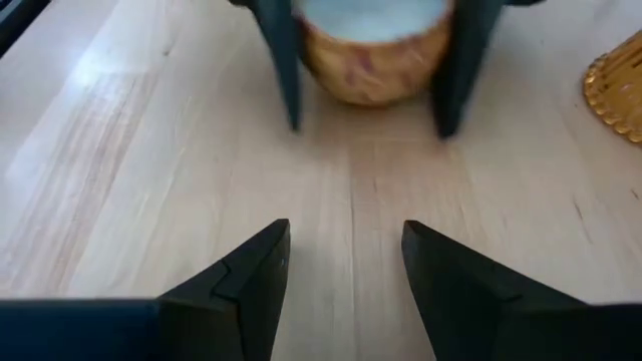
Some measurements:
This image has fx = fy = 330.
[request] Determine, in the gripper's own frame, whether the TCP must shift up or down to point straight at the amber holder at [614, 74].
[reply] up
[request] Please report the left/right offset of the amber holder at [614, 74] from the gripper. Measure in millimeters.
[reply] right: 117
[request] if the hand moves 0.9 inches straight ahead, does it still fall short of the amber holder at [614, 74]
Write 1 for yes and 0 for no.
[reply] 1
